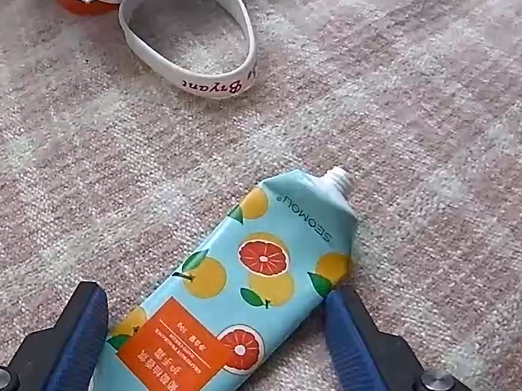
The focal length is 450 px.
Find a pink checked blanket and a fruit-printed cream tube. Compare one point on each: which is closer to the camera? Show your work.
Pink checked blanket: at (465, 100), depth ≈ 14.3 cm
Fruit-printed cream tube: at (219, 324), depth ≈ 10.5 cm
Comparison: 10.5 < 14.3
Closer to the camera: fruit-printed cream tube
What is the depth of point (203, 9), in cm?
17.3
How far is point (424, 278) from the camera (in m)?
0.113
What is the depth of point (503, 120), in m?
0.138
